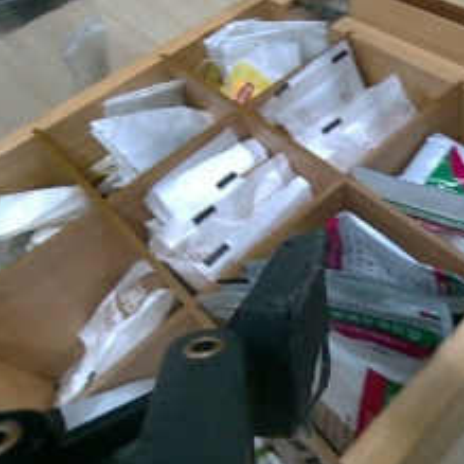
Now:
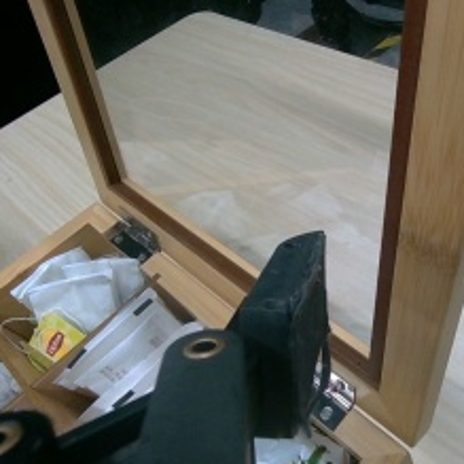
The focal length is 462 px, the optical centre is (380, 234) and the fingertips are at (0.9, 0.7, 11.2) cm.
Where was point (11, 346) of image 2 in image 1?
[208, 87]
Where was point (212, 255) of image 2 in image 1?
out of view
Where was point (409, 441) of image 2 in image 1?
out of view
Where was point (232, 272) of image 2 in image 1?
[449, 11]
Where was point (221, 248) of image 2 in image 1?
out of view
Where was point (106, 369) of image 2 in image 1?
[301, 111]
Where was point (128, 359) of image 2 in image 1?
[319, 108]
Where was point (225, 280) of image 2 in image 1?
[439, 20]
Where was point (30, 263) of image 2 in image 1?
[215, 25]
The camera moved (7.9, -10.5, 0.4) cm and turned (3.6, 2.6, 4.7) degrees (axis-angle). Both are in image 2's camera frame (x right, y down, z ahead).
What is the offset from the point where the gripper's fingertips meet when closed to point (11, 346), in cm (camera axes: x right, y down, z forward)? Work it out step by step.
Same point in image 1: (208, 87)
Lens distortion: small
Without the rotation = (208, 87) rotated by (-3.6, -2.6, -4.7) degrees = (176, 131)
Shift in y = 131 - 346 = -215 px
Pixels from centre = 131 - 234 = -103 px
Depth = (focal length × move down - pixels from centre × move ahead) / shift = (462 × (-10.5) - (-103) × 0.4) / (-215) = (-4851 - (-41.2)) / (-215) = -4809.8 / (-215) = 22.4 cm
Right of the camera ≈ -18.1 cm
Down from the camera ≈ 5.5 cm
Offset = (right, down, depth) - fingertips = (-18.1, 5.5, 22.4) - (0.9, 0.7, 11.2) = (-19.0, 4.8, 11.2) cm
Between the fingers? no
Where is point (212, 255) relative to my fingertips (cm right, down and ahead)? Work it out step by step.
Same point in image 1: out of view, so can't triangulate
Depth ≈ 21.3 cm
Right of the camera = (x - centre x) × depth / focal length = (212 - 380) × 21.3 / 462 = -7.7 cm
Down from the camera = (y - centre y) × depth / focal length = (255 - 234) × 21.3 / 462 = 1.0 cm
Offset = (right, down, depth) - fingertips = (-7.7, 1.0, 21.3) - (0.9, 0.7, 11.2) = (-8.6, 0.3, 10.1) cm
Between the fingers? no
